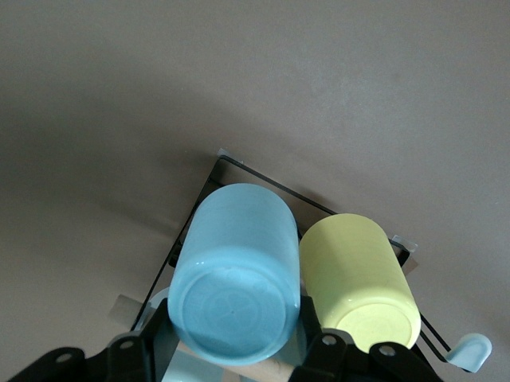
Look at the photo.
**If the light blue cup @ (x=234, y=290) slides left in the image, does the sideways gap between it and the yellow cup @ (x=358, y=290) get smaller?**
no

**A cursor meant for the light blue cup @ (x=234, y=290) was placed on the yellow cup @ (x=358, y=290) by mistake. Which direction, as seen in this photo, corrects it: left or right?**
left

